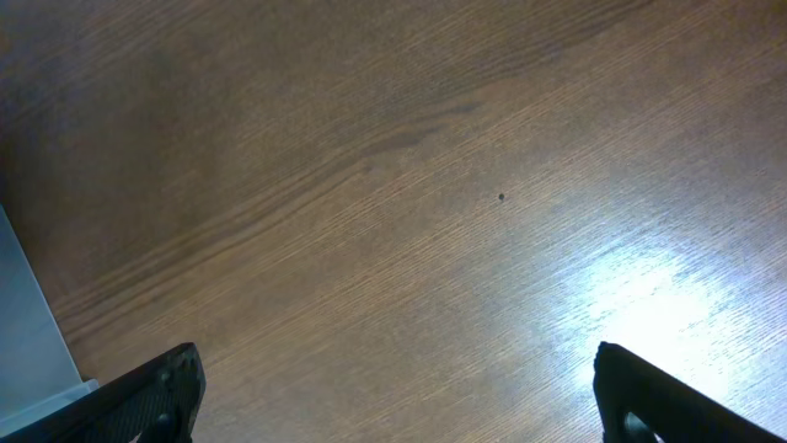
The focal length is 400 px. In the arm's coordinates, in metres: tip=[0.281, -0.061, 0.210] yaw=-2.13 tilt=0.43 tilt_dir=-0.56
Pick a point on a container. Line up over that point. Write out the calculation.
Container: at (25, 332)
Where the gripper would land: (390, 264)
Error right in the picture ≈ -0.291 m
Error up in the picture ≈ -0.057 m
Picture right, in the arm's axes = (cos(yaw), sin(yaw)) = (cos(-2.13), sin(-2.13)) = (-0.531, -0.848)
Picture up, in the arm's axes = (-sin(yaw), cos(yaw)) = (0.848, -0.531)
Move = error right * picture right + error up * picture up = -0.291 * (-0.531, -0.848) + (-0.057) * (0.848, -0.531) = (0.106, 0.277) m
Goal = tip + move = (0.281, -0.061) + (0.106, 0.277) = (0.387, 0.216) m
Length of the move = sqrt(0.106^2 + 0.277^2) = 0.297 m
Lined up to begin with (within 0.02 m)? 0.297 >= 0.02, so no
